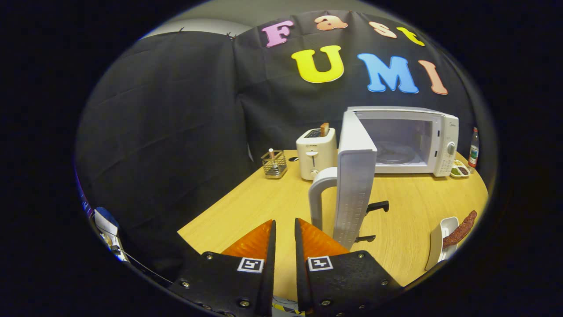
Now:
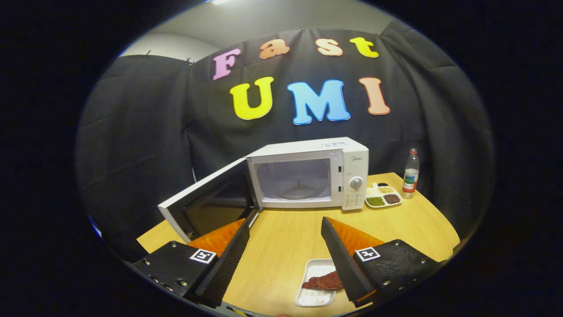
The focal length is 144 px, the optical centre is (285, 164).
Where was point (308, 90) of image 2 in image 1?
[378, 61]
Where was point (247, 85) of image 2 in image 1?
[311, 51]
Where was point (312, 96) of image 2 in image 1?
[383, 67]
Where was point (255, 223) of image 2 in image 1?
hidden
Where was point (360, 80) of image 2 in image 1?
[419, 61]
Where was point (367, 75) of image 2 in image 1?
[423, 58]
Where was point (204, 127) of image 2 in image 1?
[263, 92]
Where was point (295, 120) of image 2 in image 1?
[370, 87]
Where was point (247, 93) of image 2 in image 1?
[313, 58]
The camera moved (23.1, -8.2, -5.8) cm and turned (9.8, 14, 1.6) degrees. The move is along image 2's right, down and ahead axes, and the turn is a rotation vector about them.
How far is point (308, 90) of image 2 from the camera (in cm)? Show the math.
Match in image 1: (378, 61)
Lens distortion: too large to triangulate
Depth ≈ 74.5 cm
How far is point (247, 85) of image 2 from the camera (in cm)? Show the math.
Match in image 1: (311, 51)
Lens distortion: too large to triangulate
Depth ≈ 80.5 cm
